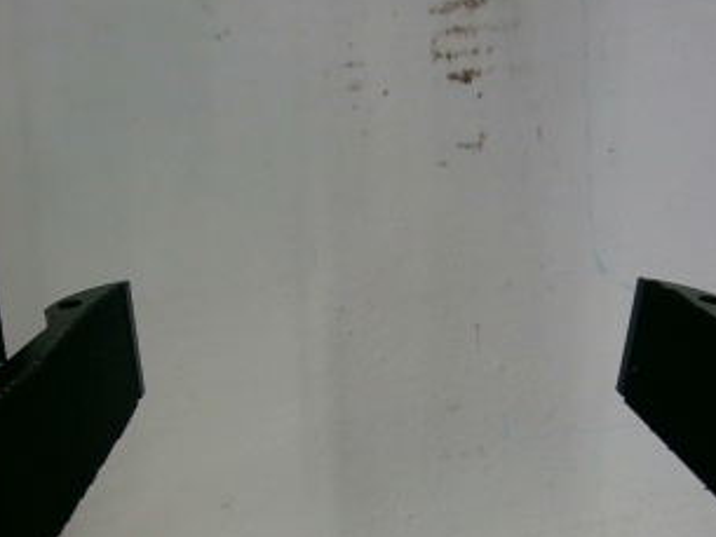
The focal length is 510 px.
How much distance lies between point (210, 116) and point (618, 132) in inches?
8.11

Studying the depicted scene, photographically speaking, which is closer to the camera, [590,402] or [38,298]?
[38,298]

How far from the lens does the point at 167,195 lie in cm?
24.5

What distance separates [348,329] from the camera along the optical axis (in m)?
0.262

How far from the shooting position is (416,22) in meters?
0.250

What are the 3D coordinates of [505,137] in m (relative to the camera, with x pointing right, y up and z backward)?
(0.074, 0.066, -0.261)

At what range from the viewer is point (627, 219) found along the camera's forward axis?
0.273 metres

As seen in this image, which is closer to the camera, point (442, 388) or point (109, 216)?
point (109, 216)

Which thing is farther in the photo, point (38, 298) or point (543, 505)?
point (543, 505)

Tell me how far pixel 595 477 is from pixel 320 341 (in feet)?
0.553

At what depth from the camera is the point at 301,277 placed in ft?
0.842

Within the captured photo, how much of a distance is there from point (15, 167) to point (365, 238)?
6.87 inches

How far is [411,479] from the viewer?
0.898 feet

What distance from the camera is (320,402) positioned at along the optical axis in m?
0.264

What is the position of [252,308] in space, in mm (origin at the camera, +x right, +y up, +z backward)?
(-54, -20, -255)

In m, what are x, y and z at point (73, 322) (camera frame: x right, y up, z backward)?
(-0.044, -0.008, -0.076)

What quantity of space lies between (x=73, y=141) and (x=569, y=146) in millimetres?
246

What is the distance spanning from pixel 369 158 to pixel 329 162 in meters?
0.020

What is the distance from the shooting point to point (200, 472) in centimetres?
26.0

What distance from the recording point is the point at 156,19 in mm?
236

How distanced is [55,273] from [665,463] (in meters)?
0.339
